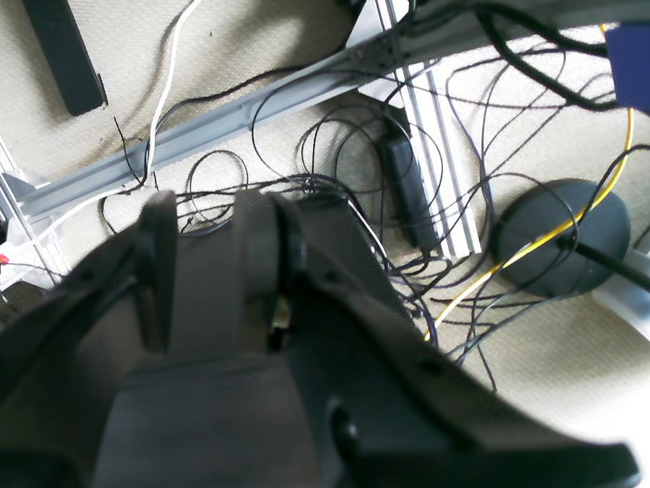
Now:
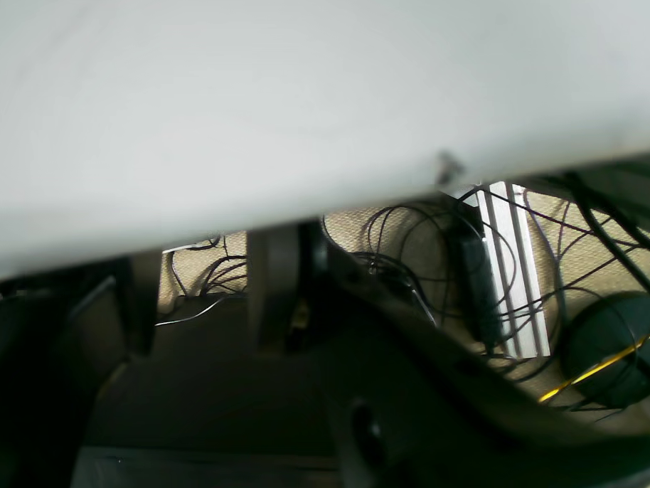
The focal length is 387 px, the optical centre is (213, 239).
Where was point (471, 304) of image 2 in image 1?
[404, 209]
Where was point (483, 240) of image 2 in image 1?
[411, 140]
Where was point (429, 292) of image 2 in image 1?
[366, 206]
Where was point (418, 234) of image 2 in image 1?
[350, 148]
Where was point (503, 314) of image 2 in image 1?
[435, 214]
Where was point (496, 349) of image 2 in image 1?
[432, 253]
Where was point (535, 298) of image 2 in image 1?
[463, 192]
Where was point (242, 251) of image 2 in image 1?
[176, 189]
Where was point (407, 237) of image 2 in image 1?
[339, 152]
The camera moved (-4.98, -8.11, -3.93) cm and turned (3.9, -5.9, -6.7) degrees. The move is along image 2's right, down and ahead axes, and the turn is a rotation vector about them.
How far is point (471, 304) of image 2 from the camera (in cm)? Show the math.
Same point in image 1: (404, 209)
Lens distortion: small
With the camera's turn undone = (404, 209) rotated by (-3.9, 5.9, 6.7) degrees = (457, 261)
Parallax in y = 261 - 304 = -43 px
Pixels from centre = 261 - 239 = 22 px
Depth = (focal length * move down - pixels from centre * move ahead) / parallax = (387 * (-8.11) - 22 * (-3.93)) / (-43) = (-3138.57 - (-86.46)) / (-43) = -3052.11 / (-43) = 71.0 cm
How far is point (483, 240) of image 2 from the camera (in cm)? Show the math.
Same point in image 1: (411, 140)
Lens distortion: small
With the camera's turn undone = (411, 140) rotated by (-3.9, 5.9, 6.7) degrees = (471, 190)
Parallax in y = 190 - 240 = -50 px
Pixels from centre = 190 - 239 = -49 px
Depth = (focal length * move down - pixels from centre * move ahead) / parallax = (387 * (-8.11) - (-49) * (-3.93)) / (-50) = (-3138.57 - 192.57) / (-50) = -3331.14 / (-50) = 66.6 cm
